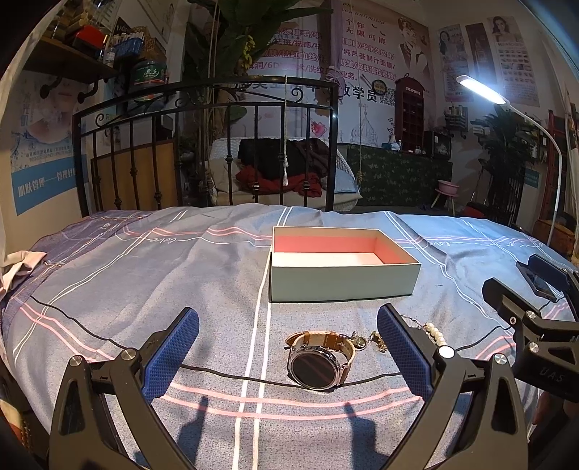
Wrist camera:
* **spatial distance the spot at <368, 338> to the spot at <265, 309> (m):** 0.117
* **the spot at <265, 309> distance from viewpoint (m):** 0.242
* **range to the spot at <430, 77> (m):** 2.272
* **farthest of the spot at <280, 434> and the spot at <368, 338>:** spot at <368, 338>
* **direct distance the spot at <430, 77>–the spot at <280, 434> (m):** 4.230
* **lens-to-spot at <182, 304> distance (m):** 0.235
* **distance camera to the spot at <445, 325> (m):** 0.198
